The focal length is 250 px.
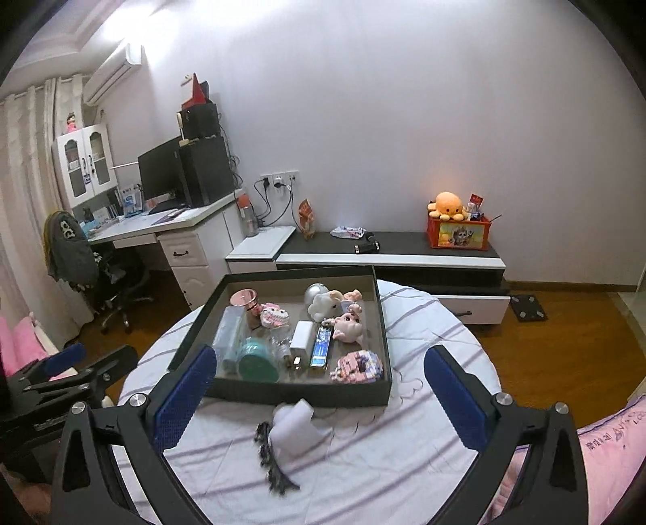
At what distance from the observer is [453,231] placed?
1103 mm

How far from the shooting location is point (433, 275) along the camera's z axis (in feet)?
3.604

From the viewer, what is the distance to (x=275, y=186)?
141.8 centimetres

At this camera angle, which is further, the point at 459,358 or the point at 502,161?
the point at 502,161

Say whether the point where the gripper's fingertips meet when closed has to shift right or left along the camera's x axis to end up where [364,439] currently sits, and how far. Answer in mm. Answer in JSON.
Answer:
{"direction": "right", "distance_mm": 49}

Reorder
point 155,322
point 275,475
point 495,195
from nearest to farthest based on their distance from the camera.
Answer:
point 275,475 < point 495,195 < point 155,322

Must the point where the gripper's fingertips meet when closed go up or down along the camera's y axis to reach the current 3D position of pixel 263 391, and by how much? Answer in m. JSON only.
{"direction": "down", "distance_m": 0.093}

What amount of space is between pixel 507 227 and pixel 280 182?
1.433m

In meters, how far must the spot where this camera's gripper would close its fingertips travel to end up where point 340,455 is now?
0.172

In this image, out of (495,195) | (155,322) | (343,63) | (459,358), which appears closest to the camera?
(459,358)

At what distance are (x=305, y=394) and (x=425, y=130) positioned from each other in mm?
1342

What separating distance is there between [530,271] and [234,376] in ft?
6.121

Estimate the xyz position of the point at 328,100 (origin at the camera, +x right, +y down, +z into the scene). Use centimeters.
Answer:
(5.3, -94.3, 109.2)

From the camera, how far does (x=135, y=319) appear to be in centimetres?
161.4

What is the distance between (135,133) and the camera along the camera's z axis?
138.3 centimetres

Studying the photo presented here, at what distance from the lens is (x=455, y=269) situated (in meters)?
1.039

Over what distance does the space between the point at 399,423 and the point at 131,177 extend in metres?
2.505

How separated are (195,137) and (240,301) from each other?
1173 millimetres

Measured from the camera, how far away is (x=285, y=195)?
4.729 feet

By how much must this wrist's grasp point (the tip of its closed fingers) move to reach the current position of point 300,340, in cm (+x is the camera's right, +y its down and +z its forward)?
(-2.3, 4.5, 18.4)

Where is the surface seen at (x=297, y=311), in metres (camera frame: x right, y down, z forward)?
(-0.035, 0.059, 0.424)

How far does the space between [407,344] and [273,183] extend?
133.0 centimetres

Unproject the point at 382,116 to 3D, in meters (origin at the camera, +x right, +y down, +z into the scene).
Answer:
(0.339, -0.842, 1.077)

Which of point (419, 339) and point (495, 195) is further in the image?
point (495, 195)

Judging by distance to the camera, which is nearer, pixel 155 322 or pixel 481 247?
pixel 481 247

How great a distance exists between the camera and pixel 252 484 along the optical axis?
0.185 meters

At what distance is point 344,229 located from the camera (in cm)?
142.3
